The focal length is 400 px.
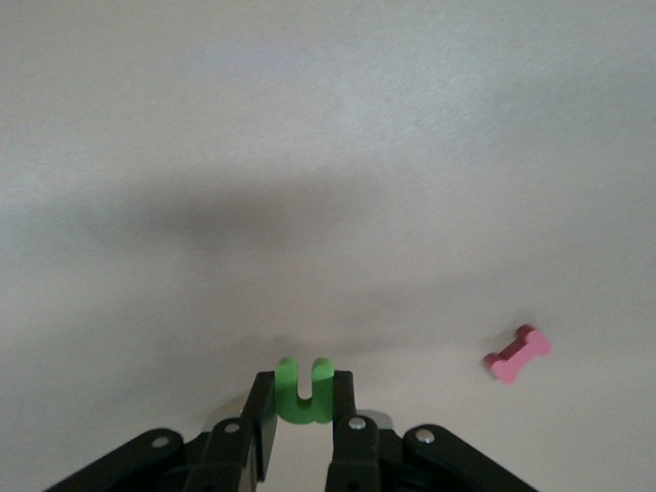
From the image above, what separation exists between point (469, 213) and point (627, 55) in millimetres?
101

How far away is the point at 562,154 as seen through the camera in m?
0.190

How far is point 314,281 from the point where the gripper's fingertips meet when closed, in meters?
0.054

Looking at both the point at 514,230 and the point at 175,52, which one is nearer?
the point at 175,52

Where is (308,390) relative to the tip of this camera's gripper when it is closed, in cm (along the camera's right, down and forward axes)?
(-0.1, 1.5, 4.4)

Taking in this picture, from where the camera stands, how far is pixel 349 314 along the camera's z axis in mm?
200

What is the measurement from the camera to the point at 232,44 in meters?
0.171

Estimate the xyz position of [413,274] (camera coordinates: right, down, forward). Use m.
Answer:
(0.042, 0.013, 0.198)

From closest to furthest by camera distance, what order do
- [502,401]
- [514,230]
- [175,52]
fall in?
1. [175,52]
2. [514,230]
3. [502,401]

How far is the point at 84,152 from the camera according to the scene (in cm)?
17.7

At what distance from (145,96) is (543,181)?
0.190 metres

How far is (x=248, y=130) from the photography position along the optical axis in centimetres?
17.9

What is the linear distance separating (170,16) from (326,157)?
89 millimetres

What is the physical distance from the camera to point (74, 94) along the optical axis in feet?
0.563

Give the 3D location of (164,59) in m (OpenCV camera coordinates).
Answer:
(-0.072, -0.082, 0.171)

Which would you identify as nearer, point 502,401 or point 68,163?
point 68,163

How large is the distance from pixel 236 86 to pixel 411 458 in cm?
15.9

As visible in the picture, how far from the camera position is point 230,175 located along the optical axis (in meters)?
0.183

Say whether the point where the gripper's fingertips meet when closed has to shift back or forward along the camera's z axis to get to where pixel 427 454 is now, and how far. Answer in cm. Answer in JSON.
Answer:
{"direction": "back", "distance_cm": 6.3}

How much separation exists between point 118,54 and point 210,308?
0.120m

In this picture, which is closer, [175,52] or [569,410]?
[175,52]

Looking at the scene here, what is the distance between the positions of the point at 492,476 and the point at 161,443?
85mm

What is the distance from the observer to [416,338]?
0.206m

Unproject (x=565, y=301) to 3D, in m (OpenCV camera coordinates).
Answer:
(0.123, 0.028, 0.206)

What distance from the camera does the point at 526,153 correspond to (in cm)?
18.8

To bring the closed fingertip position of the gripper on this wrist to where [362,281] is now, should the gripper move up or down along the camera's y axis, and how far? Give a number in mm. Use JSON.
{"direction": "up", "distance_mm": 43}

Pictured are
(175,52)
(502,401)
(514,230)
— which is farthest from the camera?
(502,401)
